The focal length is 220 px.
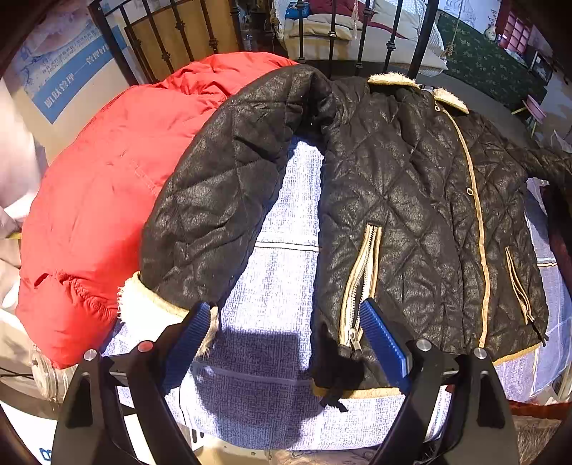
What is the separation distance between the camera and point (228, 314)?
23.7 cm

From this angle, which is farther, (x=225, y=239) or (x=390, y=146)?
(x=390, y=146)

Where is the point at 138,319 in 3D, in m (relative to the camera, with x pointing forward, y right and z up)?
(0.179, -0.150, -0.080)

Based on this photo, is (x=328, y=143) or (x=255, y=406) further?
(x=328, y=143)

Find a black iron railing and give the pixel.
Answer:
(332, 35)

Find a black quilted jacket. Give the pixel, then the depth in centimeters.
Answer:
[412, 215], 22.9 centimeters

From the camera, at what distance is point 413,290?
197mm

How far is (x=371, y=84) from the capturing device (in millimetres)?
342

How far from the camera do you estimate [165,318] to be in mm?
176

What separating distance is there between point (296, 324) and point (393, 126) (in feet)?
1.077

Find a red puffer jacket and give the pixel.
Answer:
(99, 207)

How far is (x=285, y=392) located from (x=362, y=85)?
52.0cm

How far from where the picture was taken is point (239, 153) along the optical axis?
0.206m

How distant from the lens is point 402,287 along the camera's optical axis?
0.199 m

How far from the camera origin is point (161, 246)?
180mm

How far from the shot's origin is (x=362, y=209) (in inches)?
9.05

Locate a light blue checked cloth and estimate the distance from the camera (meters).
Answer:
[278, 272], 0.252 meters

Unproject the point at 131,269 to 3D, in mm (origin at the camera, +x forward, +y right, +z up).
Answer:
(194, -166, -31)

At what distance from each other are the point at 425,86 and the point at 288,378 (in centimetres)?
144.0

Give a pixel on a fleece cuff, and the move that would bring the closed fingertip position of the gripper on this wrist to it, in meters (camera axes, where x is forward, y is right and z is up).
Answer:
(143, 296), offset (0.049, -0.138, -0.020)

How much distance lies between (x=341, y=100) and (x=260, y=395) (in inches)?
16.95
